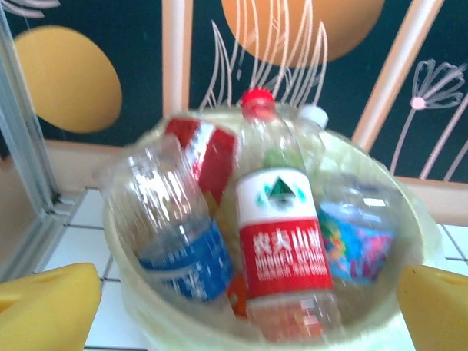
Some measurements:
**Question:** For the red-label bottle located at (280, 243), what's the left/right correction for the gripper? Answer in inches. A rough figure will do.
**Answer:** 1 in to the right.

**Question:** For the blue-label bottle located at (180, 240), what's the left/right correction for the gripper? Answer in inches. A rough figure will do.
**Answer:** 2 in to the left.

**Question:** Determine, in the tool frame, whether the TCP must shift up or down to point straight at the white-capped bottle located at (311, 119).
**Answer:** Down.

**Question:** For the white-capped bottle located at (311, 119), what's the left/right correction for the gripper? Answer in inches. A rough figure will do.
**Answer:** 3 in to the right.

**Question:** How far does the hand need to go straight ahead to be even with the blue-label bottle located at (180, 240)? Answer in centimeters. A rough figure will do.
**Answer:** 9 cm.

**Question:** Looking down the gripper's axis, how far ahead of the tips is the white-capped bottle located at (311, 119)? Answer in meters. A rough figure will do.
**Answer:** 0.26 m.

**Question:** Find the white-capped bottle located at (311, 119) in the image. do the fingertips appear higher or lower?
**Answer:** Lower.

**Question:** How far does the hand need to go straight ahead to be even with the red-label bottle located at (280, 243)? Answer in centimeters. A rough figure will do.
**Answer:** 9 cm.

